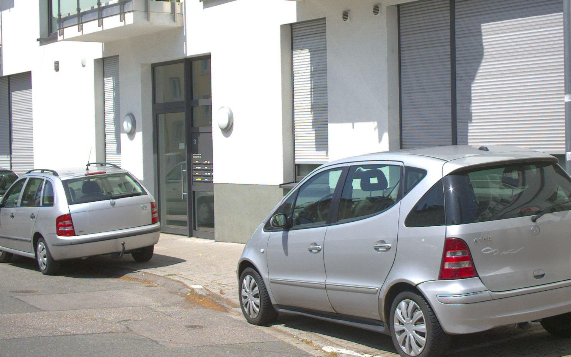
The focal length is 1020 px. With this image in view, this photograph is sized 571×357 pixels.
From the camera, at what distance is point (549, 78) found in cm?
1137

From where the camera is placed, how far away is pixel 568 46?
36.7 feet

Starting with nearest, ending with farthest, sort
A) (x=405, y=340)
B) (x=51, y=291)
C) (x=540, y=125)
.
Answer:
(x=405, y=340) → (x=540, y=125) → (x=51, y=291)

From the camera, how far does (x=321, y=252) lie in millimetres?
8868

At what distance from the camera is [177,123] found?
19.2 metres

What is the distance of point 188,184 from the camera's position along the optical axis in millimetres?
19393

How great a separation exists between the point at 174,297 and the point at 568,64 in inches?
203

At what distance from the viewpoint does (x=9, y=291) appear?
12392 mm

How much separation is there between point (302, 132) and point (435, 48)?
2.99m

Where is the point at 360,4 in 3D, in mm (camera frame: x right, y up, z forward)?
(1033, 2269, 13678)

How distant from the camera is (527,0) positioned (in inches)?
456

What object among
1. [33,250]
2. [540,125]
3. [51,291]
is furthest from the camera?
[33,250]

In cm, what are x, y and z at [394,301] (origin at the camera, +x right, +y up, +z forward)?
(84, -95, 769)

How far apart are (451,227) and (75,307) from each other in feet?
17.3

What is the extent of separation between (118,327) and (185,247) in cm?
687

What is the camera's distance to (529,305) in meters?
7.27

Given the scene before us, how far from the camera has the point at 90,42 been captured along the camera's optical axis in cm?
1955

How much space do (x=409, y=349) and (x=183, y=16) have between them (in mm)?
10696

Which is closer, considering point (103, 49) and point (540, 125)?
point (540, 125)

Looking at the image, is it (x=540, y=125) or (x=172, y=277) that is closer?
(x=540, y=125)

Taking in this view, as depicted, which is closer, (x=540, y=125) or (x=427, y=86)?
(x=540, y=125)

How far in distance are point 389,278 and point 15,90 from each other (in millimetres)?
18551

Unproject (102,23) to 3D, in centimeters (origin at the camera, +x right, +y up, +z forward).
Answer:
(-320, 265, 1794)
